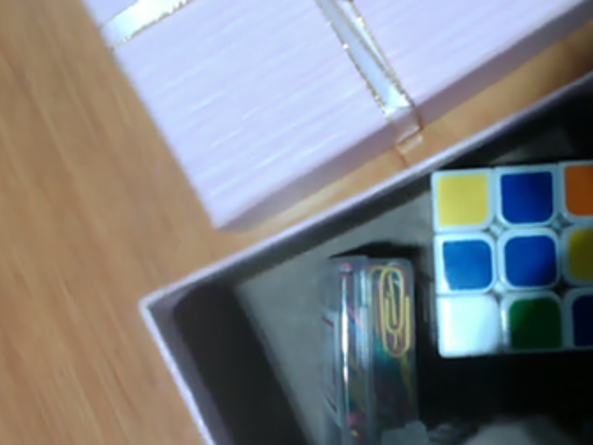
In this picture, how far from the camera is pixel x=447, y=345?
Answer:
The camera is 9.1 in from pixel x=447, y=345.
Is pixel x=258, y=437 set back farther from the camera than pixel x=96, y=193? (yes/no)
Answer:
No
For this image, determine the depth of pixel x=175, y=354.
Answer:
It's about 9.1 in away.
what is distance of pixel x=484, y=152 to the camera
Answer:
Maybe 9.8 in.
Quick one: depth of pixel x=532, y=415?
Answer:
The camera is 10.9 in from pixel x=532, y=415.
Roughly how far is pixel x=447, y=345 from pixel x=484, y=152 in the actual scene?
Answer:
About 2.5 in.
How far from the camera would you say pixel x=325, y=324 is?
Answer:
The camera is 10.1 in from pixel x=325, y=324.
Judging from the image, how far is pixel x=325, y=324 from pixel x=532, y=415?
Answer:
Roughly 3.4 in.
